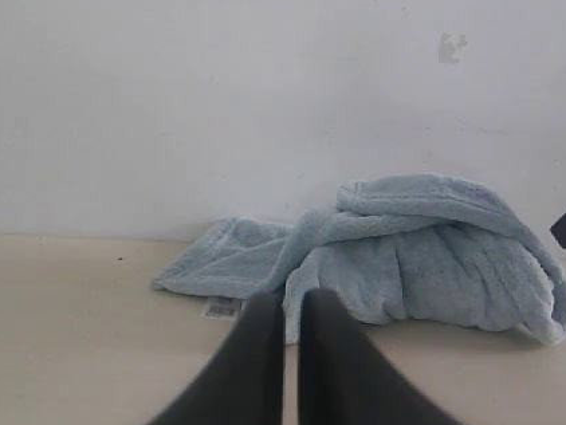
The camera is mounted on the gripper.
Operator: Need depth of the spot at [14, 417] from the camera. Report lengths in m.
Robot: around 0.425 meters
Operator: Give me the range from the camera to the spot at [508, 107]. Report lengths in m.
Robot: around 0.656 meters
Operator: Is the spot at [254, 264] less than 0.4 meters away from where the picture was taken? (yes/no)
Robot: no
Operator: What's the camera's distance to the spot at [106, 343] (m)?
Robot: around 0.510 meters
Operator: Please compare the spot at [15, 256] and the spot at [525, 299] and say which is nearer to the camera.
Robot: the spot at [525, 299]
